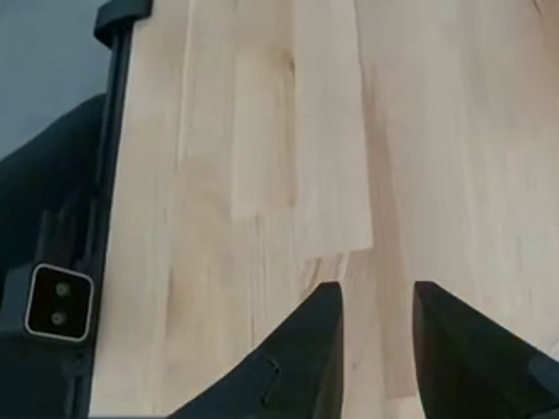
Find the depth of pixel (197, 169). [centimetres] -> Around 38 centimetres.
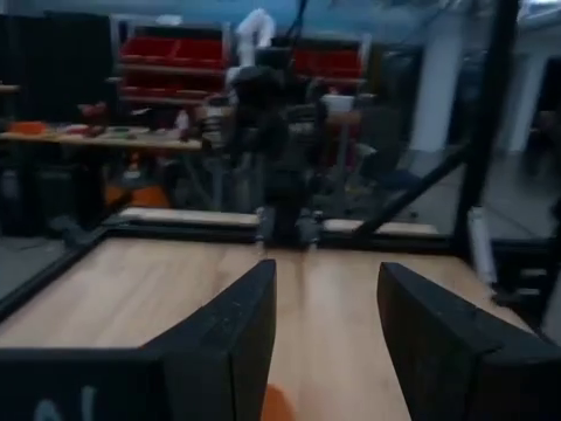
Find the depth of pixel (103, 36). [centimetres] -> Around 342 centimetres.
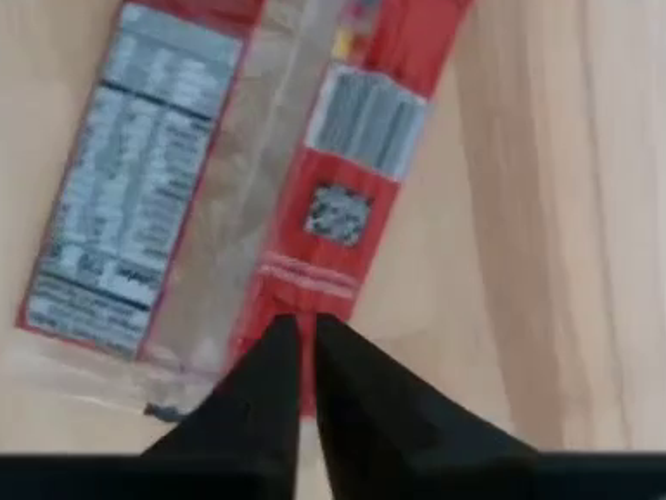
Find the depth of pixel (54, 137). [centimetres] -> Around 17 centimetres.
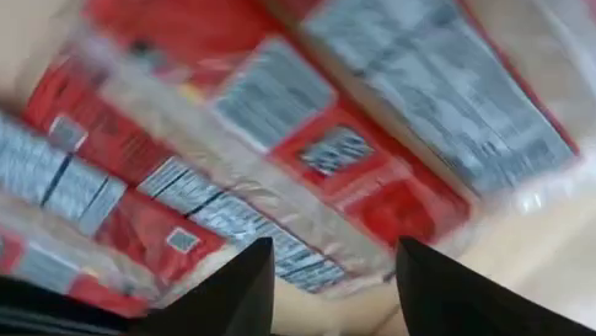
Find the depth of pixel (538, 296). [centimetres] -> Around 22 centimetres.
